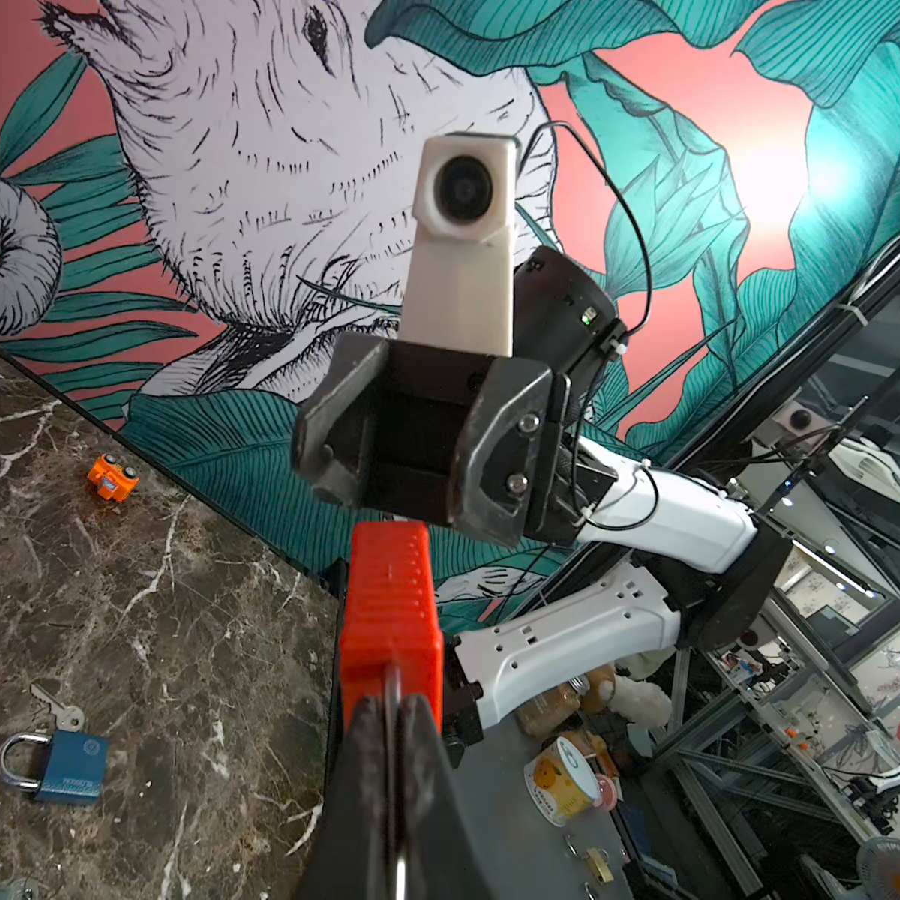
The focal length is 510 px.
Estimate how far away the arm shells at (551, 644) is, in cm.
43.0
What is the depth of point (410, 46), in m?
0.55
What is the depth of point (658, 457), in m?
0.74
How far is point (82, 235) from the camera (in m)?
0.60
